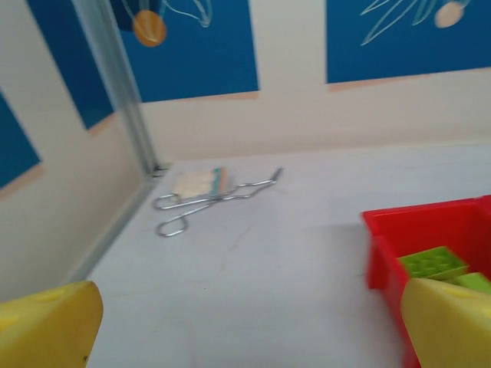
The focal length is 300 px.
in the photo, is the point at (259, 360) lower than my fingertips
yes
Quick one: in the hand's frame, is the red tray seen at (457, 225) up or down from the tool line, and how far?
down 3.8 in
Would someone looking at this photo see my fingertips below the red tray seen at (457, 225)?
yes
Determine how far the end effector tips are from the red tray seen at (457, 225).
about 11.6 in
